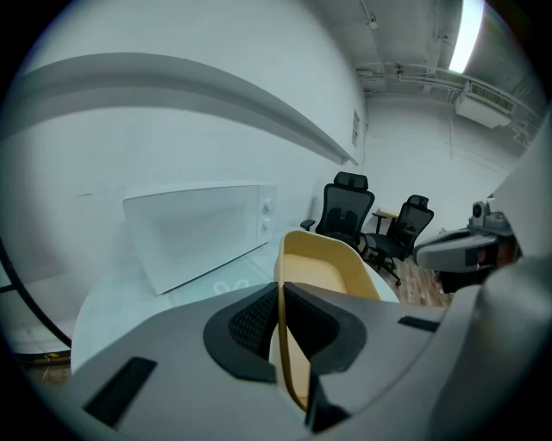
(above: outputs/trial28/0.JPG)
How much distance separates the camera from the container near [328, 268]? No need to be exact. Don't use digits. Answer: sixteen centimetres
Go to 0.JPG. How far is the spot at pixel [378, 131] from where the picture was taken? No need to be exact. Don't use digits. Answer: one hundred ninety centimetres
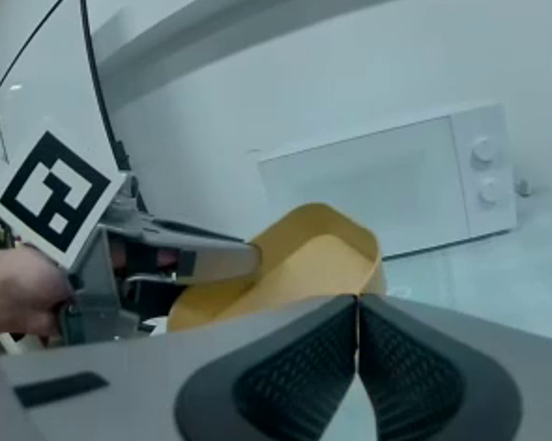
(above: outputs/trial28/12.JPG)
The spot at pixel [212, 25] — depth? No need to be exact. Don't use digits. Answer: eighty-six centimetres
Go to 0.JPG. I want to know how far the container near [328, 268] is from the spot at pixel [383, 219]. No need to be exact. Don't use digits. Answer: two hundred seventy-seven centimetres
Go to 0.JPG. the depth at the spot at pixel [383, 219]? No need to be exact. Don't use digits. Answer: two hundred eleven centimetres
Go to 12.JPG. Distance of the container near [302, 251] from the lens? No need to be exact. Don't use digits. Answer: twenty-seven centimetres
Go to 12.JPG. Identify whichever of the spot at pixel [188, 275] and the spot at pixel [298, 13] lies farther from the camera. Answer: the spot at pixel [298, 13]
